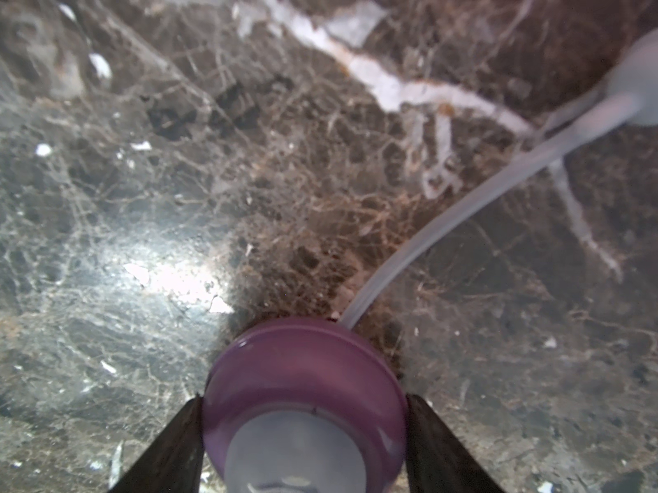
**Question:** How far does the point at (138, 436) lie from the point of view of this shot?
**Answer:** From the viewpoint of this photo, the point at (138, 436) is 10.3 cm away.

**Question:** Give the range difference of the point at (413, 427) relative to the point at (466, 472).
**Answer:** The range offset of the point at (413, 427) beyond the point at (466, 472) is 2.0 cm.

**Question:** Find the distance between the point at (443, 208) and the camera.
**Answer:** The estimated depth of the point at (443, 208) from the camera is 8.4 cm.

**Question:** Compute the norm of the vector from the point at (416, 240) to the point at (138, 436).
**Answer:** Measured in 3D, the distance from the point at (416, 240) to the point at (138, 436) is 12.8 cm.

